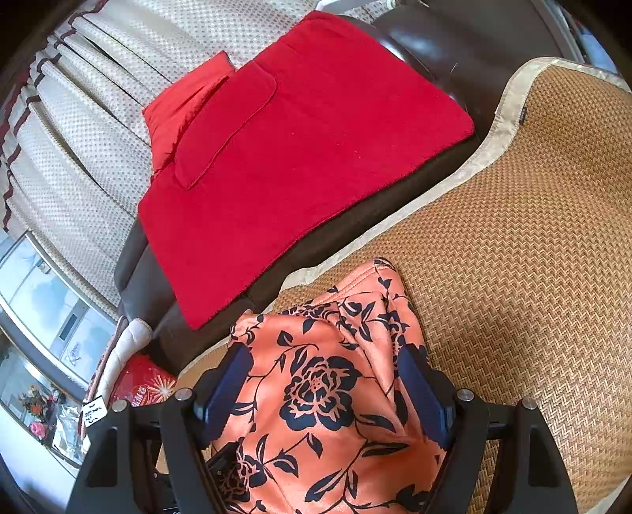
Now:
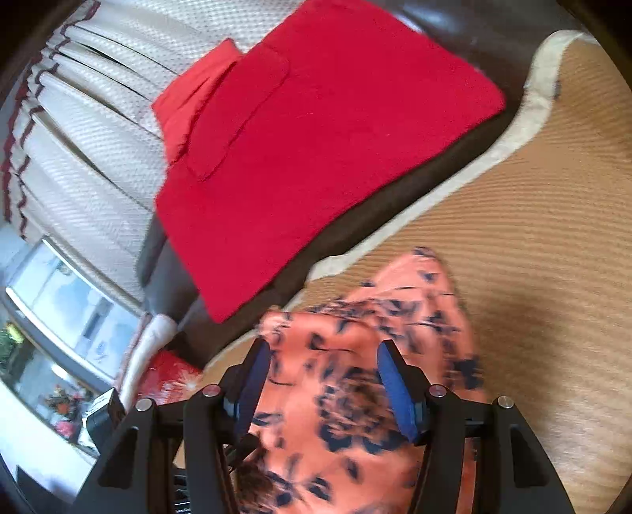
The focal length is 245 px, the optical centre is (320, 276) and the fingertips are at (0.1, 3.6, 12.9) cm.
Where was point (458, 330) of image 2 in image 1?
[407, 326]
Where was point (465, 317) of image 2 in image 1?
[414, 316]
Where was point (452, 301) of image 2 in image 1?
[403, 302]
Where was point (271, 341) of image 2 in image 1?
[246, 341]
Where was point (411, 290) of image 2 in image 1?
[369, 294]
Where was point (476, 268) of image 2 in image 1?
[433, 277]
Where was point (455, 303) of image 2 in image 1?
[405, 304]
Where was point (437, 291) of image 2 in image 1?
[391, 294]
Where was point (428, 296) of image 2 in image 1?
[383, 298]
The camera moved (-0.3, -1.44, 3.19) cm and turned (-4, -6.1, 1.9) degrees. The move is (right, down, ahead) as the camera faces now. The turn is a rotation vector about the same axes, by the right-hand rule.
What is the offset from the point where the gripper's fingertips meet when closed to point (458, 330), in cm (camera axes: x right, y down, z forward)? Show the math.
Match in image 1: (407, 326)
Lens distortion: too large to triangulate
Depth ≈ 18.5 cm
Right of the camera ≈ 12.0 cm
Down from the camera ≈ 4.7 cm
From the fingertips = (right, down, depth) - fingertips = (12.0, 4.7, 18.5) - (0.1, 3.6, 12.9) = (11.9, 1.1, 5.6) cm
Between the fingers? no
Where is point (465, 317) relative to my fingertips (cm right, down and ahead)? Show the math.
Match in image 1: (414, 316)
Lens distortion: too large to triangulate
Depth ≈ 20.2 cm
Right of the camera ≈ 13.8 cm
Down from the camera ≈ 3.9 cm
From the fingertips = (right, down, depth) - fingertips = (13.8, 3.9, 20.2) - (0.1, 3.6, 12.9) = (13.7, 0.3, 7.3) cm
Between the fingers? no
